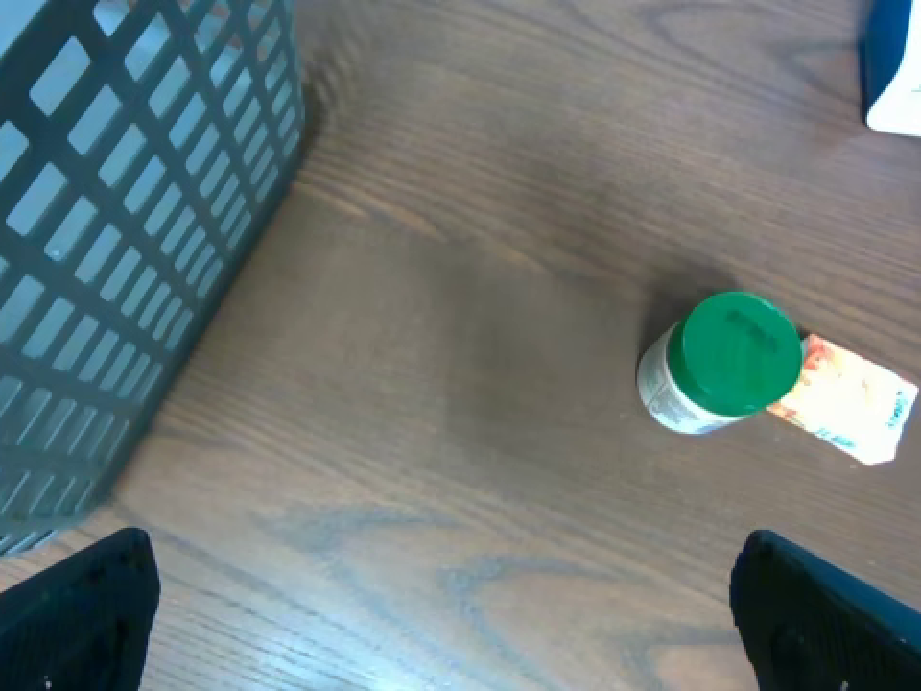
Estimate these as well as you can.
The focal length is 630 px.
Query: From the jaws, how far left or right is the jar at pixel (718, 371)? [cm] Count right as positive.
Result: +14.8
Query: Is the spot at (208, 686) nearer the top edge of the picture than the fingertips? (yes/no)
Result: No.
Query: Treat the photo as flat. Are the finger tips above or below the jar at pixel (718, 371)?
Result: Below.
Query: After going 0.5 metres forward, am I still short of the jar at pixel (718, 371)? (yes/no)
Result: No.
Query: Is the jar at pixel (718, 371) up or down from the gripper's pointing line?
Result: down
